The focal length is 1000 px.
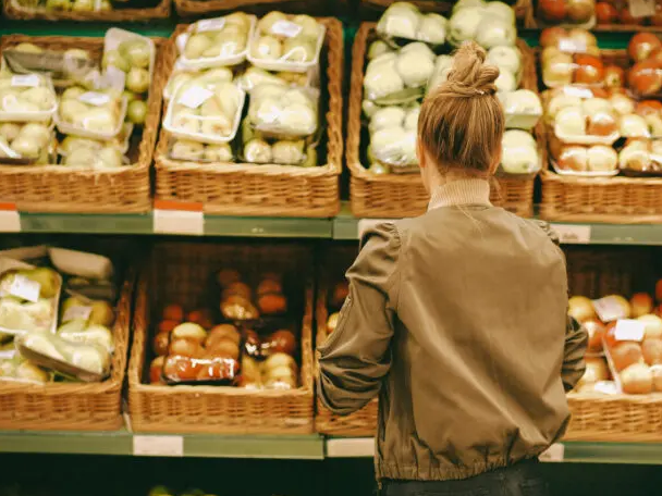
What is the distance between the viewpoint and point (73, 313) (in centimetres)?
282

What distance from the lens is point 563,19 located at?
2994 mm

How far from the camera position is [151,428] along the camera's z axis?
103 inches

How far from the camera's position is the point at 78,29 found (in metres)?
3.20

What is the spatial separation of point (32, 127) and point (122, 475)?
122 centimetres

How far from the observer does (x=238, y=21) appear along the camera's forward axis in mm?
2891

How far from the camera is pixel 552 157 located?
8.71ft

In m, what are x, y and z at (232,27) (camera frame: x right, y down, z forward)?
(-0.28, -0.62, 2.87)

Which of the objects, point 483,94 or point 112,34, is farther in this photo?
point 112,34

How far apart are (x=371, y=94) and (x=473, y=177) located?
99cm

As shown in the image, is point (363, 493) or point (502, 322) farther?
point (363, 493)

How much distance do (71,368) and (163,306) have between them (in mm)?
552

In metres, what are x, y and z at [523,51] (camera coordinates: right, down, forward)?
(0.56, -0.57, 2.91)

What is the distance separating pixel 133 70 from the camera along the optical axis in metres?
2.92

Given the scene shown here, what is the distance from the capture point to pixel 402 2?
2.87 metres

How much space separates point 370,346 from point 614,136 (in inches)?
48.8

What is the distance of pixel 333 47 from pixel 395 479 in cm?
152

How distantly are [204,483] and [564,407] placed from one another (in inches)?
69.1

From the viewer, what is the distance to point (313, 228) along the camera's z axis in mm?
2564

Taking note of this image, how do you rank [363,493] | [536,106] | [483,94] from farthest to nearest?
[363,493], [536,106], [483,94]

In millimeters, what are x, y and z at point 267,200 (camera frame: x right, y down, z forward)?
(-160, -119, 2558)

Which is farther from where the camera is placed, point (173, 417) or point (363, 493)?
point (363, 493)

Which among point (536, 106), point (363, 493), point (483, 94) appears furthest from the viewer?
point (363, 493)
